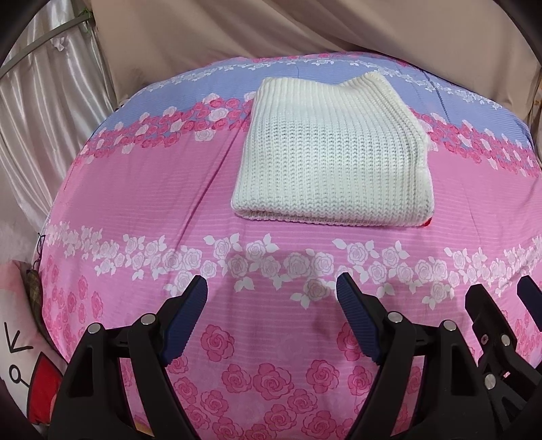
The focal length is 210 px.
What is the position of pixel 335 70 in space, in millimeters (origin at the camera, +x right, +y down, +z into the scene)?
(138, -322, 346)

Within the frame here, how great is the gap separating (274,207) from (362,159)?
0.098 meters

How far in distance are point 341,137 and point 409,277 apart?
0.162 meters

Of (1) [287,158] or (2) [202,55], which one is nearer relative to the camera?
(1) [287,158]

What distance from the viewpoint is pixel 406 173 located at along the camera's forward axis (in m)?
0.164

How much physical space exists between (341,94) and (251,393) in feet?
1.155

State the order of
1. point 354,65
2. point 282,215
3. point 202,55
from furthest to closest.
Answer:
point 202,55 > point 354,65 > point 282,215

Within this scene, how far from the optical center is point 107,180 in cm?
31.1

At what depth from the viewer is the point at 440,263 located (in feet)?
0.585

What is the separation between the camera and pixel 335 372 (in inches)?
5.90

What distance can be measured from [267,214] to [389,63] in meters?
0.546

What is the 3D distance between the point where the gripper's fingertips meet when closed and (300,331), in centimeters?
8.5

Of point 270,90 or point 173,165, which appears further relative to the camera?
point 173,165

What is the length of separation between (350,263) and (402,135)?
144 millimetres

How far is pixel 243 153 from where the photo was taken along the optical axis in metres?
0.215

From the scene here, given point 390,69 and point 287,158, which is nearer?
point 287,158

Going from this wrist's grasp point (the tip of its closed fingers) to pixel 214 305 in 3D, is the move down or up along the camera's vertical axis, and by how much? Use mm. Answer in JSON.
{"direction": "down", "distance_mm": 50}

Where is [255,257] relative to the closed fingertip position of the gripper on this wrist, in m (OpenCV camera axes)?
(-0.015, 0.002, 0.082)

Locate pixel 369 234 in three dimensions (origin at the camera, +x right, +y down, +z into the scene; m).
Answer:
(0.107, 0.013, 0.208)

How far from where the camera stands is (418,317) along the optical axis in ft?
0.522

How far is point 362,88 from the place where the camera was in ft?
0.730

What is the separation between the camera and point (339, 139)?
188 millimetres

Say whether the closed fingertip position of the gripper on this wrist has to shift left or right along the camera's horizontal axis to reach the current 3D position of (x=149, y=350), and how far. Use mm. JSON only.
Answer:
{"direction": "left", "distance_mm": 42}

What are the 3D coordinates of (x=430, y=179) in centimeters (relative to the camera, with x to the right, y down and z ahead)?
(15.2, -4.0, 15.3)

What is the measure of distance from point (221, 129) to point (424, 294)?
36.8 centimetres

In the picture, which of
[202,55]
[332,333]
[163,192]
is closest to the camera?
[332,333]

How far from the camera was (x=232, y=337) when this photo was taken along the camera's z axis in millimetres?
178
